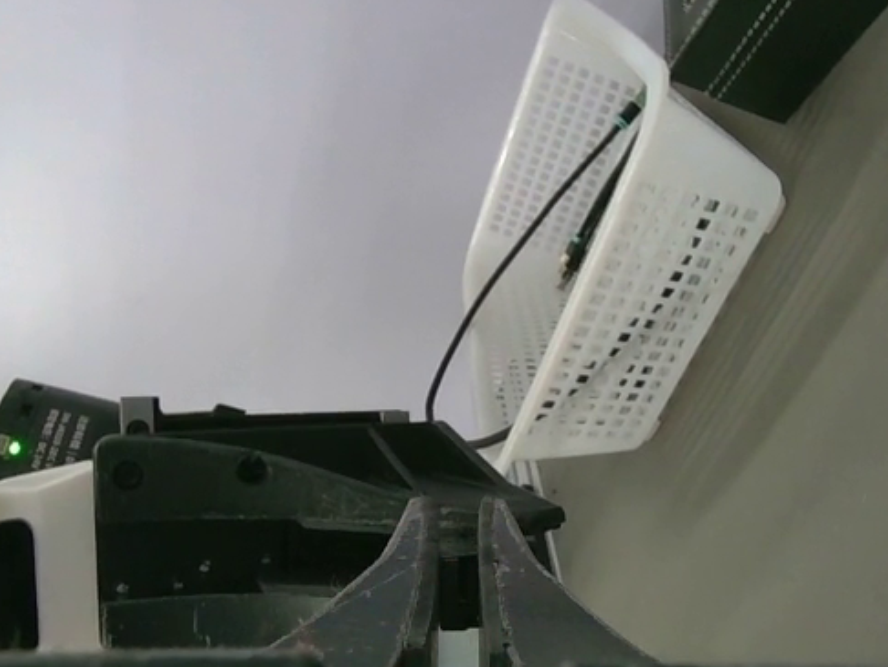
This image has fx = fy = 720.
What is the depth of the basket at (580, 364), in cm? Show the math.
Real span ≈ 21.9 cm
Opposite edges: (542, 457), (671, 90)
Apparent span = √((671 − 542)² + (457 − 90)²) = 389 px
Distance from the camera = focal length × real span / apparent span = 720 × 21.9 / 389 = 40.5 cm
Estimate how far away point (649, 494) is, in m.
0.467
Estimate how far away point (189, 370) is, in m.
0.839
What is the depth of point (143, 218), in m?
0.736
